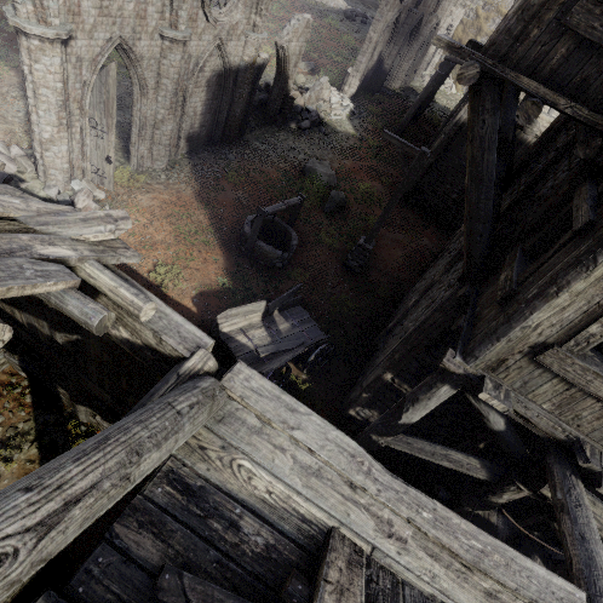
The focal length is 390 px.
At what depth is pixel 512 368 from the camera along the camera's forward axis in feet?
18.1

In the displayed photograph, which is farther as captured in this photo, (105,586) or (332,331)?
(332,331)

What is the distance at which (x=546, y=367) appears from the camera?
5.30m

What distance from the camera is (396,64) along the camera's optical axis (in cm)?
2936

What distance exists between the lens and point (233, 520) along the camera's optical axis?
129 inches

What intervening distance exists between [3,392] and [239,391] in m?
7.30

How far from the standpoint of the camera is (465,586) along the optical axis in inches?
142

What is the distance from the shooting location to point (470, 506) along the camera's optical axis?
7051mm

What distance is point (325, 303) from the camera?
13.5 m

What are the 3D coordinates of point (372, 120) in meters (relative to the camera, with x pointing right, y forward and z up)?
(4.08, 23.73, 10.43)

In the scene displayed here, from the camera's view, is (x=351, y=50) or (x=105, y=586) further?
(x=351, y=50)

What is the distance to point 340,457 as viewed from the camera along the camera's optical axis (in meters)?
3.98

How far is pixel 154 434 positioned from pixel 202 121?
15797 millimetres

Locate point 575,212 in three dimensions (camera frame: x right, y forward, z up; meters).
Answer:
(3.58, 5.32, 1.13)

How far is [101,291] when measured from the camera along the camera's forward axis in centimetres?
387

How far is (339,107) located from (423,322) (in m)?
18.9

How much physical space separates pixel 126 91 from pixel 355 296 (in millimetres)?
13851

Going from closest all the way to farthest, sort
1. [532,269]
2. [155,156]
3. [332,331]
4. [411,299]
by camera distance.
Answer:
[532,269]
[411,299]
[332,331]
[155,156]

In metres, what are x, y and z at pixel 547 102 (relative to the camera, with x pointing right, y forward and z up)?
(3.39, 5.72, 2.71)

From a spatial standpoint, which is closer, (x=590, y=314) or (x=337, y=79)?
(x=590, y=314)

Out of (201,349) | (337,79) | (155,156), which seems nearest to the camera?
(201,349)

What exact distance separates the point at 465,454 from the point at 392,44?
87.3 feet

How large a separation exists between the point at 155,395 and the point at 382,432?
4.79m
